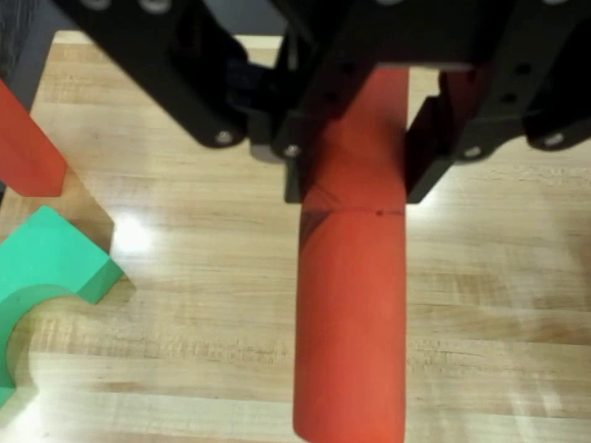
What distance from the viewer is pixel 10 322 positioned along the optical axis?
294 mm

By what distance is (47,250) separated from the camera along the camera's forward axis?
0.288m

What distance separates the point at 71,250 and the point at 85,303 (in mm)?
44

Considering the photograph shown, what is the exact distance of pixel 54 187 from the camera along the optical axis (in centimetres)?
32.9

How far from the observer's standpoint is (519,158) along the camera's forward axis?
1.212 ft

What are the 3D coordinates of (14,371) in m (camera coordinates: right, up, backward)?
(-0.188, -0.101, -0.288)

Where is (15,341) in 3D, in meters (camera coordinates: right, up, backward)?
(-0.192, -0.082, -0.295)

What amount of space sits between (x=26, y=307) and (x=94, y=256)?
0.214 feet

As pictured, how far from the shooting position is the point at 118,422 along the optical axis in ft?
0.926

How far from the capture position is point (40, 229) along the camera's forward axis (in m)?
0.292

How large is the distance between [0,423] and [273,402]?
17.7 centimetres

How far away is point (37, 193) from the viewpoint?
1.081 feet

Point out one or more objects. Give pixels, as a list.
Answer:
- red cylindrical block (352, 320)

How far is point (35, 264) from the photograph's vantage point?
285mm

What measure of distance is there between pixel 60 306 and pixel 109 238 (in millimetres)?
58
